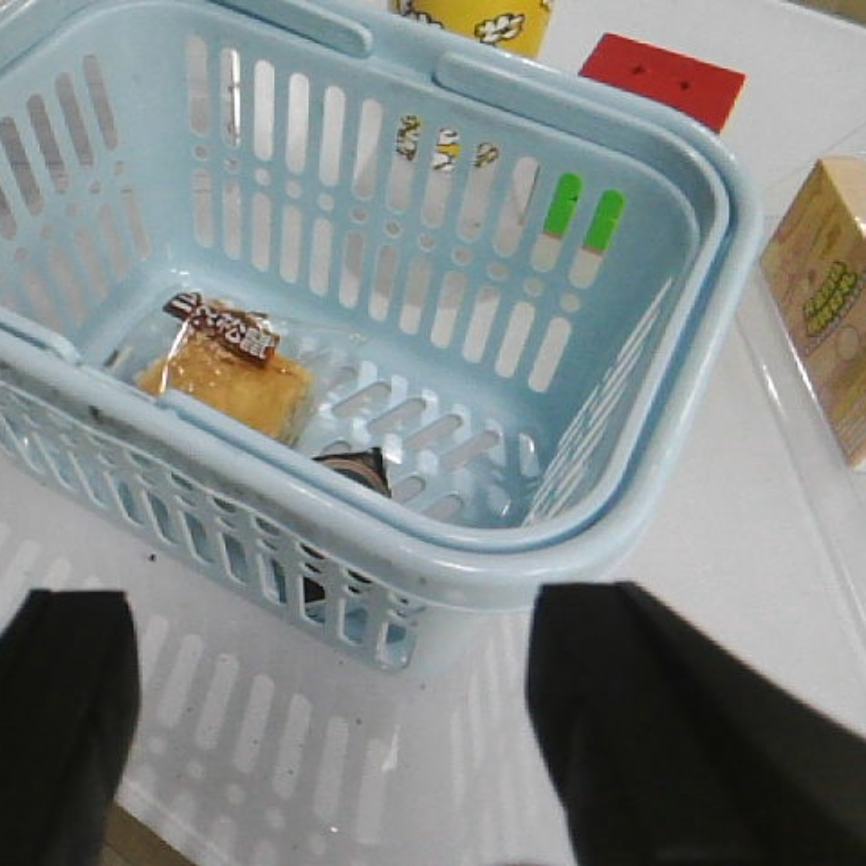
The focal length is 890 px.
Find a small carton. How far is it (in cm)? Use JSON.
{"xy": [830, 257], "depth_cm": 48.7}
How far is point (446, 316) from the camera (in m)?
0.47
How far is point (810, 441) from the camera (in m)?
0.49
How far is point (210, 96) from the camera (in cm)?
44.0
